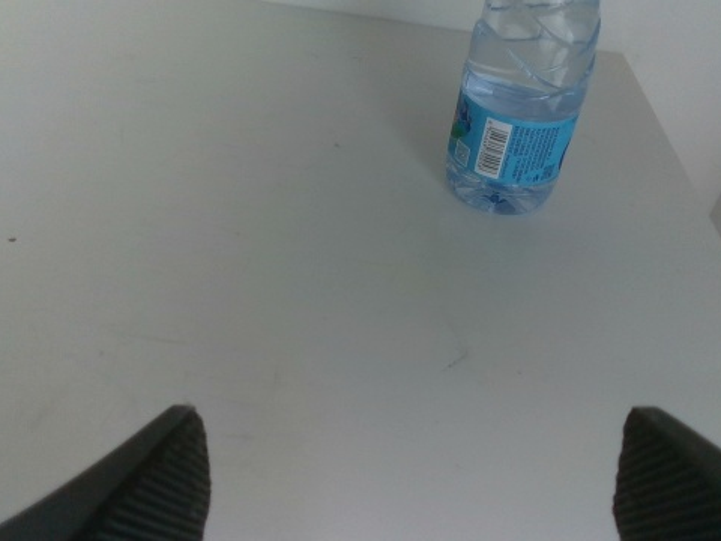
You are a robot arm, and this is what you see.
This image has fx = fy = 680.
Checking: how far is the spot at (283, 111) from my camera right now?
approx. 45.1 cm
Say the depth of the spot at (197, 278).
approx. 32.7 cm
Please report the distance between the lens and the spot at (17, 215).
approx. 34.4 cm
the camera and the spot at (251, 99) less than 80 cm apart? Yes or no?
yes
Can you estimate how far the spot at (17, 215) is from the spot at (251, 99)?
approx. 17.3 cm
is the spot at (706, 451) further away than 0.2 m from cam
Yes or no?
no
